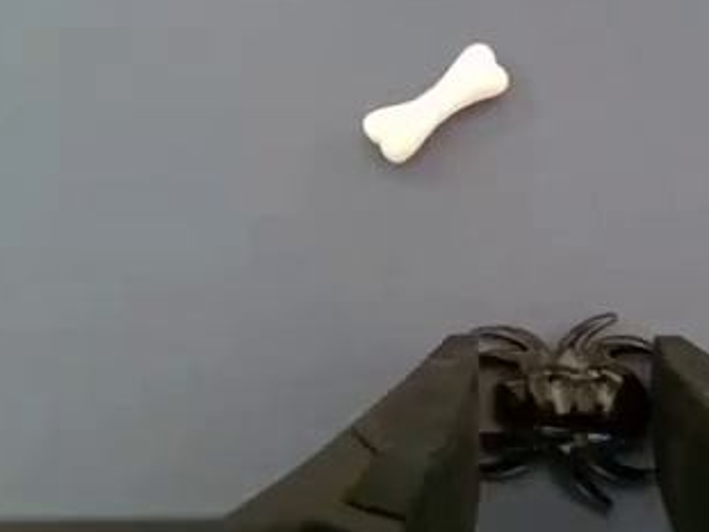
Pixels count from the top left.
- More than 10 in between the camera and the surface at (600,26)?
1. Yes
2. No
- 2. No
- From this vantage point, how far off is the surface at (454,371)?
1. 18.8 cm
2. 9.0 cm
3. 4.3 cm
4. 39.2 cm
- 2. 9.0 cm
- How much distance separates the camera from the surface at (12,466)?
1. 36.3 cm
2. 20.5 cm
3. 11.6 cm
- 3. 11.6 cm
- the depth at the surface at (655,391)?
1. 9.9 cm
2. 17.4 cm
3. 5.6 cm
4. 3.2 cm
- 1. 9.9 cm
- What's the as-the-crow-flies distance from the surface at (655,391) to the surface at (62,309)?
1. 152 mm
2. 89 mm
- 2. 89 mm
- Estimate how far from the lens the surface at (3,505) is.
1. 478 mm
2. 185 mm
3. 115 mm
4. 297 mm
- 3. 115 mm
